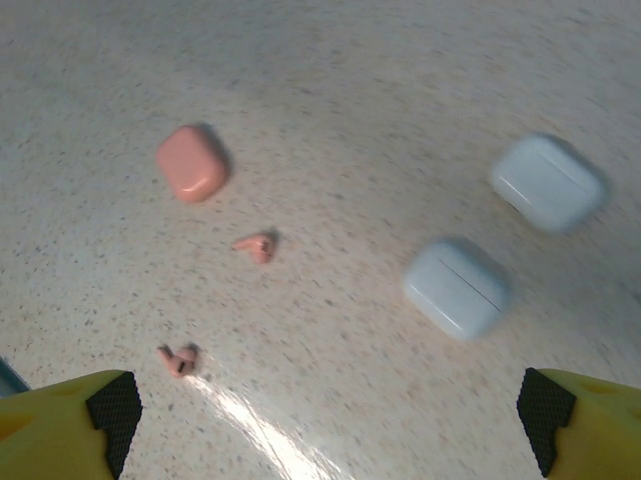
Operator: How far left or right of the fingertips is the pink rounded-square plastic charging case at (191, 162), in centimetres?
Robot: left by 9.9 centimeters
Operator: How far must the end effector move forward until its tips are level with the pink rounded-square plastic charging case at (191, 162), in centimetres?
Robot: approx. 21.9 centimeters
